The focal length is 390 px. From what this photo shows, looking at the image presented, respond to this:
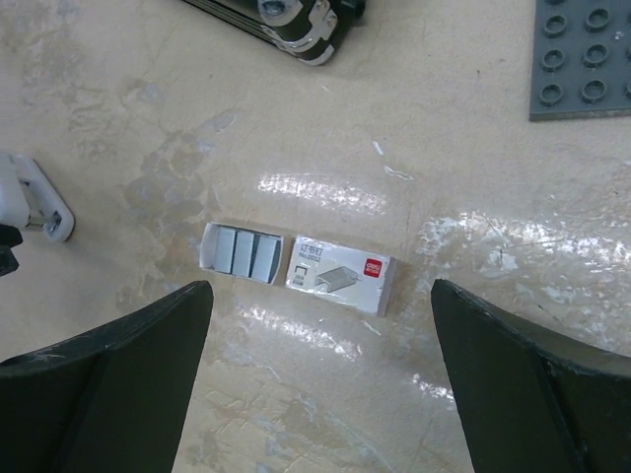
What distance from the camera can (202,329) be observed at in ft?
0.460

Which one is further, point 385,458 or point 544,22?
point 385,458

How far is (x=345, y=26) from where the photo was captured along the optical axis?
230 millimetres

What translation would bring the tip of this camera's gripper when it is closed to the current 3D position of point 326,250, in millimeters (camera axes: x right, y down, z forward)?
(3, -14, 56)

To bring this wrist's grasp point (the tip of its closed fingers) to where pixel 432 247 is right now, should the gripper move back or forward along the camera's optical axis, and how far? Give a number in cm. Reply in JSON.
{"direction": "forward", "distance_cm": 4.9}

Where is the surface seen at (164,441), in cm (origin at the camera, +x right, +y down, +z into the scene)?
(-4.4, 5.6, 10.7)

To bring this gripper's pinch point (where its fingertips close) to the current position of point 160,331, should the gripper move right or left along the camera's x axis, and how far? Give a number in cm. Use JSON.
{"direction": "left", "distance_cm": 4.3}

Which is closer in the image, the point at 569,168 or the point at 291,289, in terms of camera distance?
the point at 569,168

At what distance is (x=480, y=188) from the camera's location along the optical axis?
0.627 ft

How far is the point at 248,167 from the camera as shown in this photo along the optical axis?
0.827ft

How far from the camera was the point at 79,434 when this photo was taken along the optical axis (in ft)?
0.230

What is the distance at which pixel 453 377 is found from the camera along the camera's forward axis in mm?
126

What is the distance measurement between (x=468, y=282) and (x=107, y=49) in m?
0.341

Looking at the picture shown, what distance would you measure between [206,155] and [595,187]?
0.228 meters

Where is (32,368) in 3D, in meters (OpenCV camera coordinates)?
(-0.050, 0.021, 0.066)

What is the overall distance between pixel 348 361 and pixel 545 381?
14.8 cm

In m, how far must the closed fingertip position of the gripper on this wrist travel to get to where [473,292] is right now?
0.085

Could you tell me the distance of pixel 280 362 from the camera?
0.756 ft

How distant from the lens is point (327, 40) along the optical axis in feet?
0.704

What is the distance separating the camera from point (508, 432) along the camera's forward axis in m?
0.089

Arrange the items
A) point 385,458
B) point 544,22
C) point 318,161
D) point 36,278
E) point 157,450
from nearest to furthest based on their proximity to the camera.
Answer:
point 157,450, point 544,22, point 385,458, point 318,161, point 36,278

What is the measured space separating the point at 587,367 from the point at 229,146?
0.784ft

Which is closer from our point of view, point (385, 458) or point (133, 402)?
point (133, 402)

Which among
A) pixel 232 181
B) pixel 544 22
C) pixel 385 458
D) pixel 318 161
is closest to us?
pixel 544 22

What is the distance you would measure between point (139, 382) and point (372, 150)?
0.548ft

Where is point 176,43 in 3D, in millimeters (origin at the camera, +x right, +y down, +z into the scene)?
(-111, -150, 290)

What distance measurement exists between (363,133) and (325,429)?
16.7 centimetres
